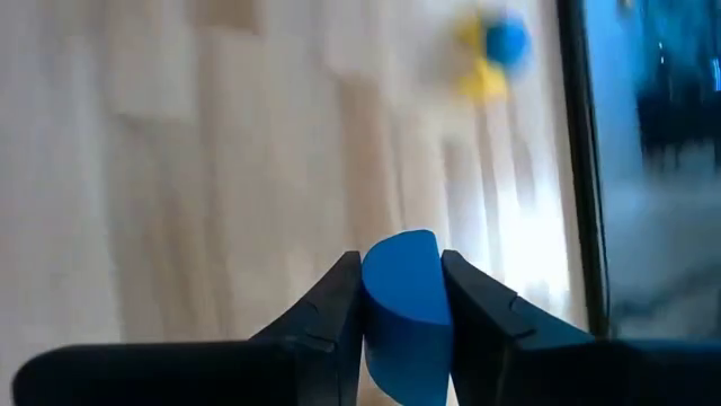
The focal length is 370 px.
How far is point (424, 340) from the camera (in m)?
0.079
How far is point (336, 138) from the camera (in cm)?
24.4
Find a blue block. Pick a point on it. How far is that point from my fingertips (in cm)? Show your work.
Where the fingertips would meet: pixel (403, 266), depth ≈ 10.9 cm
Blue block: pixel (404, 296), depth ≈ 8.4 cm
Ahead = object depth - fingertip depth = 8.4 - 10.9 = -2.5 cm
Right of the fingertips ≈ -0.2 cm
Down from the fingertips ≈ 0.3 cm
Distance = √(ahead² + right² + down²) = √((-2.5)² + (-0.2)² + 0.3²) = 2.5 cm
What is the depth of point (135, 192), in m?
0.183
